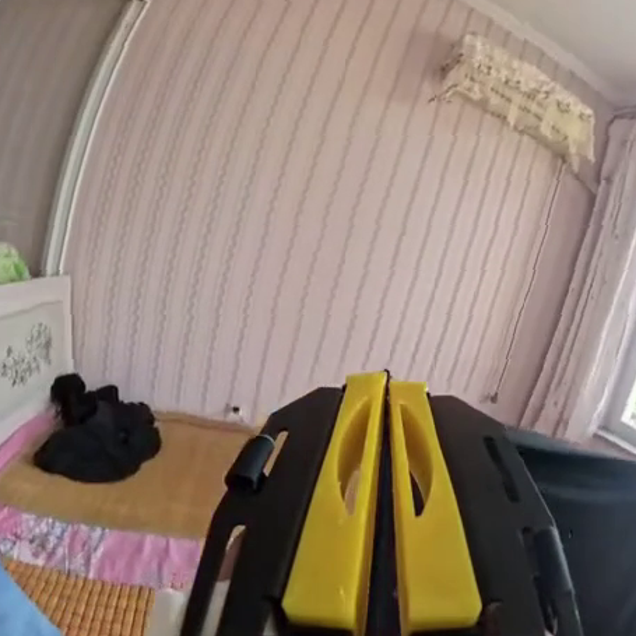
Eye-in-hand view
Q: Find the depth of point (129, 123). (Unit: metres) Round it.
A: 1.6 metres
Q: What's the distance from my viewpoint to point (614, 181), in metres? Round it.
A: 2.0 metres
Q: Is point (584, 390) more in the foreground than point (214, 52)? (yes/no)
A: No
